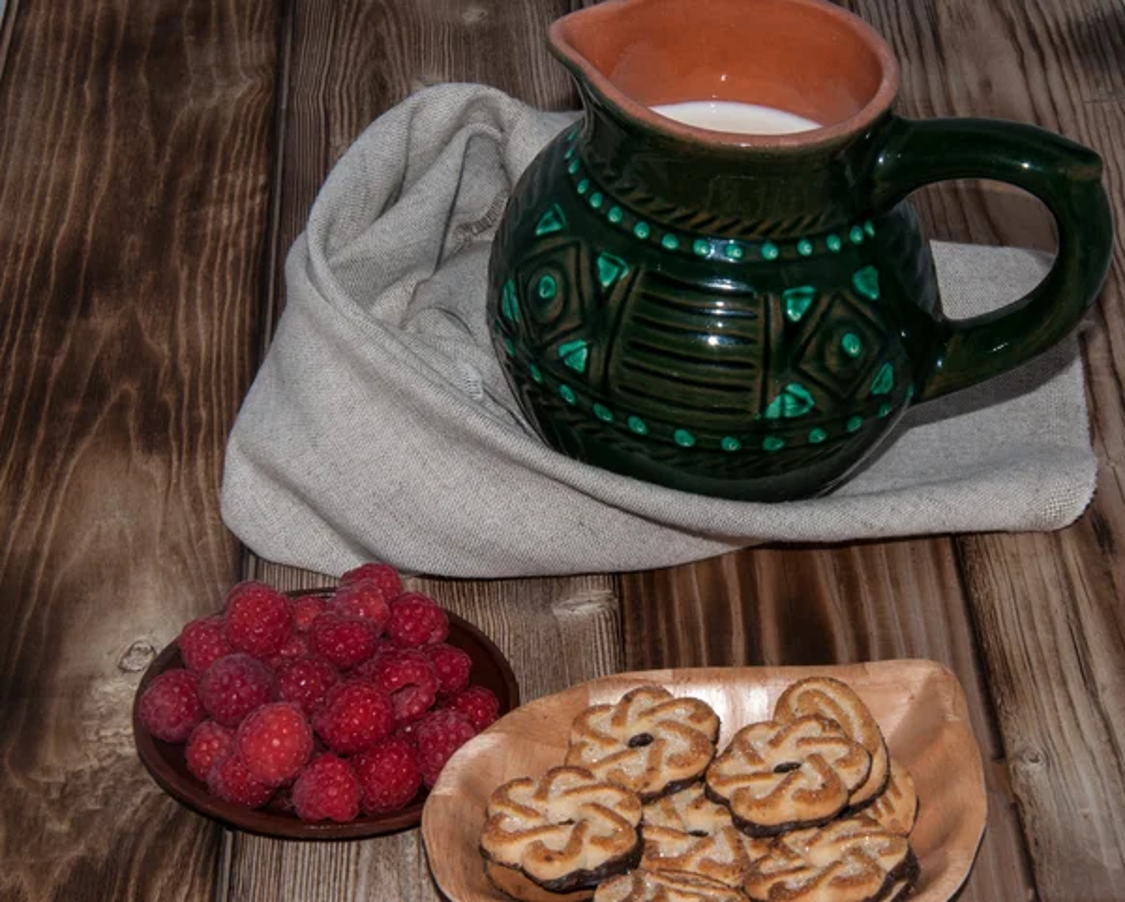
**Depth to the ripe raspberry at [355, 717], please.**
Around 798 mm

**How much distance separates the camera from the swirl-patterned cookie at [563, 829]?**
Around 761 mm

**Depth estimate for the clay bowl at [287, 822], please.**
Around 787 mm

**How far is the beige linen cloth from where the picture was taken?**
Around 893 mm

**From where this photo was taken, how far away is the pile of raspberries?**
Around 816 mm

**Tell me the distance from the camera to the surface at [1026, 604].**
Around 887 mm

